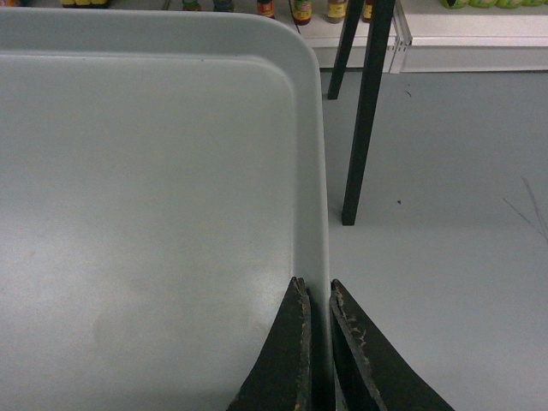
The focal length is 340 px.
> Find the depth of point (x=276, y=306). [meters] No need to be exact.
0.10 m
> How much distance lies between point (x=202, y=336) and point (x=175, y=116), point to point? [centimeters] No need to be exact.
9 cm
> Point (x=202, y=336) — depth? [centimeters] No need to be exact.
10 cm
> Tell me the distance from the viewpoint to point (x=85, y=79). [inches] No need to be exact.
6 in
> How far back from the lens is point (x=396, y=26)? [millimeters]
1268 mm
